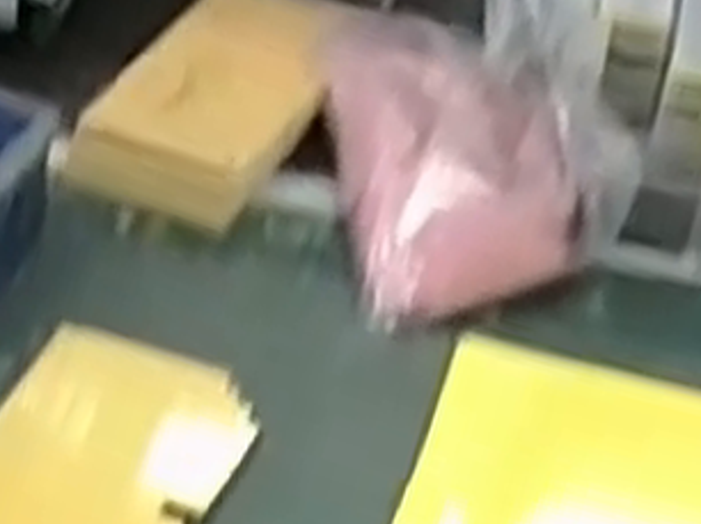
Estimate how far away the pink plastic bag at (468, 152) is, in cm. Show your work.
Edges: (424, 18), (424, 324)
True size ≈ 11.0 cm
Apparent size = 324 − 18 = 306 px
Focal length ≈ 1710 px
Depth = focal length × true size / apparent size = 1710 × 11.0 / 306 = 61.5 cm
